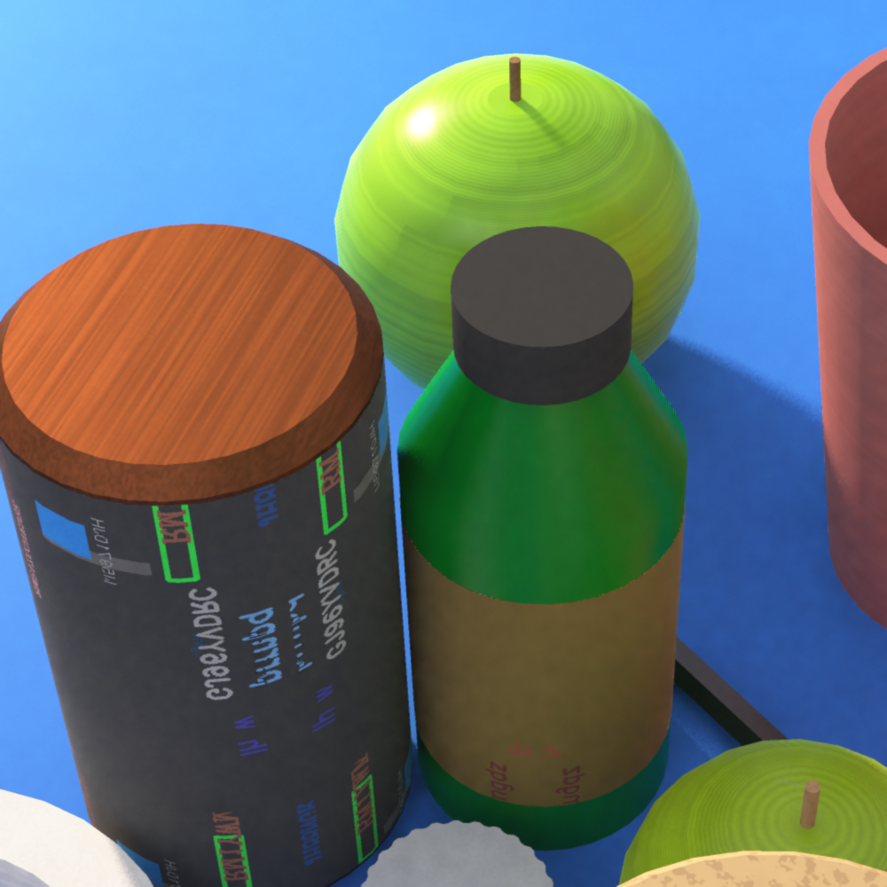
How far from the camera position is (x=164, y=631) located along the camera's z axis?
36.2 centimetres

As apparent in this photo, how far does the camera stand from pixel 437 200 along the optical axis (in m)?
0.469

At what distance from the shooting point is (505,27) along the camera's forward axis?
0.629m

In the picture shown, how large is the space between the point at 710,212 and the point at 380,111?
98 mm

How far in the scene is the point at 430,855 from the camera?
411 mm

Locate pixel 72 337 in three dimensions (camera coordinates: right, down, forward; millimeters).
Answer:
(-61, -17, 361)

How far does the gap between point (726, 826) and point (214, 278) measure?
12.6 cm

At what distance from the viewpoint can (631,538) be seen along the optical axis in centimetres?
37.5

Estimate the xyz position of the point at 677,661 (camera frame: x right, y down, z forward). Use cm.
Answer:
(4.8, 4.5, 45.6)

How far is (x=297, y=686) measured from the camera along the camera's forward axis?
379 millimetres

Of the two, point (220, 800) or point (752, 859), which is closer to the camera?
point (752, 859)

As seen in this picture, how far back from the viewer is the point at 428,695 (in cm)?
41.8

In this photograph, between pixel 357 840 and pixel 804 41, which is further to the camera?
pixel 804 41

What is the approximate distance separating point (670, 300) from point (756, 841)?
155mm

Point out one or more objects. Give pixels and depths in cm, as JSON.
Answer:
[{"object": "bottle", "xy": [543, 547], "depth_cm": 37.1}]

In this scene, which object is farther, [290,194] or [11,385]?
[290,194]

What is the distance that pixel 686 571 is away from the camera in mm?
483

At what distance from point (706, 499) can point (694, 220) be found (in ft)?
0.206
